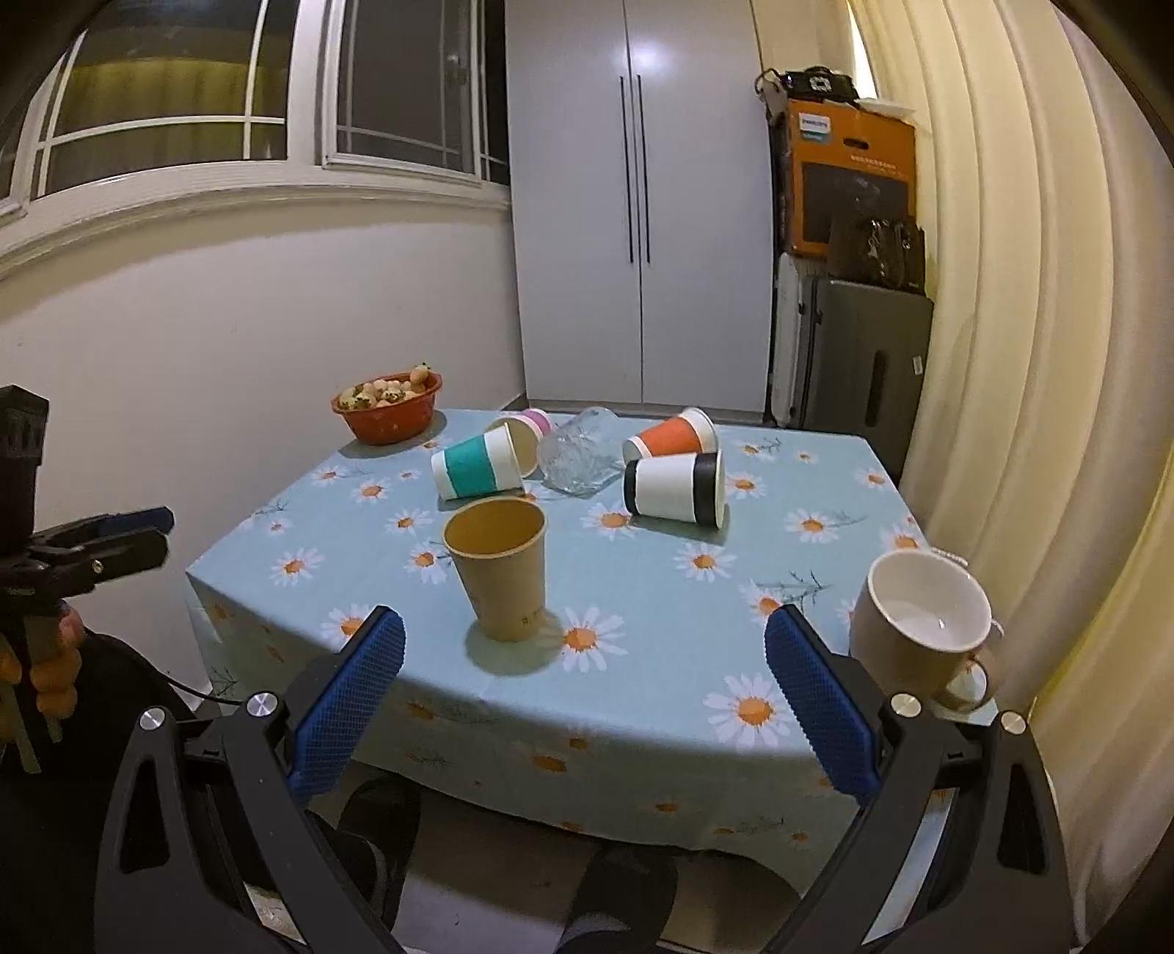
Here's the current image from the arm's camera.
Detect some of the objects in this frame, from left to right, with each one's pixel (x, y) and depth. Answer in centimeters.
1. red basket: [399, 421]; 62.3 cm
2. teal and white cup: [486, 463]; 46.5 cm
3. brown paper cup: [496, 546]; 32.5 cm
4. orange and white cup: [526, 428]; 50.7 cm
5. clear plastic cup: [582, 456]; 49.0 cm
6. white wardrobe: [640, 155]; 133.0 cm
7. black and white cup: [687, 487]; 39.9 cm
8. orange and white cup: [692, 430]; 48.4 cm
9. orange box: [836, 158]; 92.8 cm
10. gray mini fridge: [860, 350]; 102.7 cm
11. black handbag: [863, 249]; 93.2 cm
12. white ceramic mug: [920, 618]; 26.2 cm

